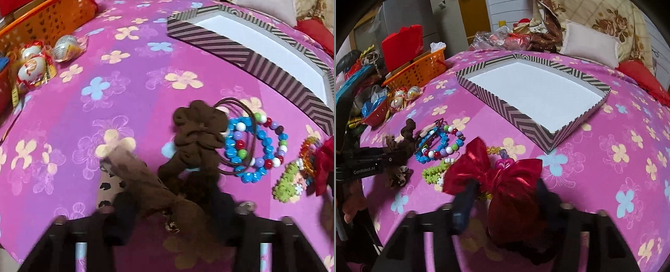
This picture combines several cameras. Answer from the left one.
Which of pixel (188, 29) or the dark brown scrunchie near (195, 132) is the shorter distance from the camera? The dark brown scrunchie near (195, 132).
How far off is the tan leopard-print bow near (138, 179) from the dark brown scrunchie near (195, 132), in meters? 0.05 m.
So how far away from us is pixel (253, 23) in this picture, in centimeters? 29 cm.
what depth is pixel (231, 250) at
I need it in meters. 0.10 m.
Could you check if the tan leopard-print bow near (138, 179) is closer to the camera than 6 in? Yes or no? Yes.
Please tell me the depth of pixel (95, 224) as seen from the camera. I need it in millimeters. 65 mm.
